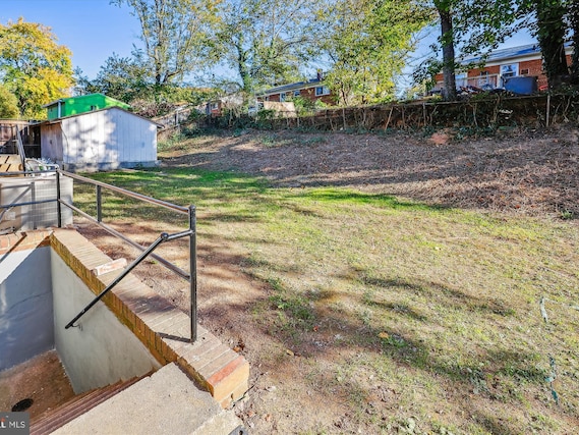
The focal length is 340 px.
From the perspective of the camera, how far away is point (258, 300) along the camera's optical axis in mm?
2924

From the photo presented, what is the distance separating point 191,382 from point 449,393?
4.65ft

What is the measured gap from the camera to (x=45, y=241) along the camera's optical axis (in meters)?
3.89

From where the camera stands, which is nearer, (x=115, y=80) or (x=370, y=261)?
(x=370, y=261)

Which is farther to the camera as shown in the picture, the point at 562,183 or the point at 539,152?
the point at 539,152

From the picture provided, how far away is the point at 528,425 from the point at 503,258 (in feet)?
8.26

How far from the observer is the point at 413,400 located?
6.14 feet

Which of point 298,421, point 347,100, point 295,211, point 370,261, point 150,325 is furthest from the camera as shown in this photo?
point 347,100

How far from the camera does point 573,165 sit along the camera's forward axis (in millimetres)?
6527

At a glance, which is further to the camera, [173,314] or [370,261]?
[370,261]

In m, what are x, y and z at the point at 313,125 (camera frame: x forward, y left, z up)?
(14.46, -1.03, 3.86)

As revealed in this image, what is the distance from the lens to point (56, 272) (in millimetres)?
3828

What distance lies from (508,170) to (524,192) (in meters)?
0.98

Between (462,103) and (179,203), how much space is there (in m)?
8.74

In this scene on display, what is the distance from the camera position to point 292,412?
1.79 meters

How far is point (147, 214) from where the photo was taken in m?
5.50

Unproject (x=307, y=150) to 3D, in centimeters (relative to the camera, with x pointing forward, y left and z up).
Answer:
(1167, -62, 229)

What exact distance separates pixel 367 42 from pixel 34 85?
88.3ft

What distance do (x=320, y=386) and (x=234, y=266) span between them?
185cm

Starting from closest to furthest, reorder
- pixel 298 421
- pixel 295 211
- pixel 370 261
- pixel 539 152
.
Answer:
1. pixel 298 421
2. pixel 370 261
3. pixel 295 211
4. pixel 539 152

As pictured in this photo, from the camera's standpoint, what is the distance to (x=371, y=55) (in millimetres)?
18108

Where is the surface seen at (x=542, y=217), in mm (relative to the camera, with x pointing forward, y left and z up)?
(5228, -3830, -1)

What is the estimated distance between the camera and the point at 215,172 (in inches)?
420
